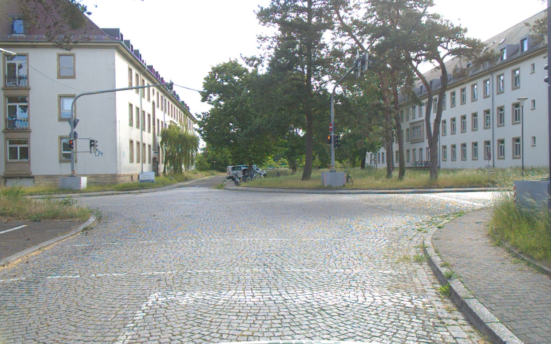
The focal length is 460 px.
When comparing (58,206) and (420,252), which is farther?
(58,206)

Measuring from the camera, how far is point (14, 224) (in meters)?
12.3

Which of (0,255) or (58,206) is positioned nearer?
(0,255)

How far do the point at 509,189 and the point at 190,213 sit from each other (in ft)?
31.8

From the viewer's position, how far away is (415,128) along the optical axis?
7781 centimetres

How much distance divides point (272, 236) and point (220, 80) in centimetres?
4190

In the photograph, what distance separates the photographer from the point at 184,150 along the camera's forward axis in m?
60.1

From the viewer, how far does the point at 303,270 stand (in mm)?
7012

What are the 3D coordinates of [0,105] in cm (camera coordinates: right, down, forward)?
(-2416, -524, 4005)

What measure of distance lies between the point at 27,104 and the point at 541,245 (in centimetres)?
4272

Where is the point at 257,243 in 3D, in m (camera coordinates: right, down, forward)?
(-0.45, 1.41, 9.26)

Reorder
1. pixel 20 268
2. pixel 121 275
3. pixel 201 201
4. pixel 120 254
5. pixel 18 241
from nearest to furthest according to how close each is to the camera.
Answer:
1. pixel 121 275
2. pixel 20 268
3. pixel 120 254
4. pixel 18 241
5. pixel 201 201

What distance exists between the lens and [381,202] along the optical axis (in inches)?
773

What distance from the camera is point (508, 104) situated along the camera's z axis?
50636 millimetres

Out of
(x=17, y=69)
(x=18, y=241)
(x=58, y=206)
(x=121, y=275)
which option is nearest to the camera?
(x=121, y=275)

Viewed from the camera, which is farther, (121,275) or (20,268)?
(20,268)

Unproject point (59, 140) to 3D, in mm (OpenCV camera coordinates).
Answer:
(-19197, -2437, 40414)

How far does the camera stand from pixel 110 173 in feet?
134

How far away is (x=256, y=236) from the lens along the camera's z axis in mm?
10228

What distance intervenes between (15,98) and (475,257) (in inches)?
1677

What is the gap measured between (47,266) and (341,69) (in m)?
25.8

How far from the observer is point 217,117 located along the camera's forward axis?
51.4 metres

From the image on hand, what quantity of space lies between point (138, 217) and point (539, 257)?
11578mm
